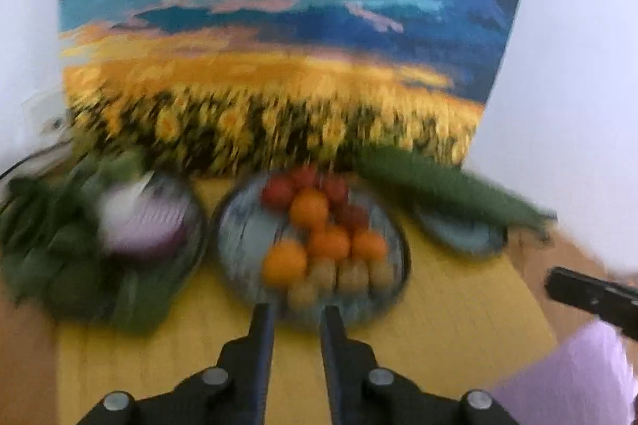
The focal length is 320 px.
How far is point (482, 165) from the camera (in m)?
0.433
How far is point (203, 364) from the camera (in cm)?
20.0
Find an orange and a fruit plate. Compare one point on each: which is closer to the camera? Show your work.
Orange: pixel (286, 261), depth ≈ 23.2 cm
Fruit plate: pixel (245, 230), depth ≈ 27.9 cm
Compare the depths: 23.2 < 27.9
Answer: orange
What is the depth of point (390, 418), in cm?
6.2
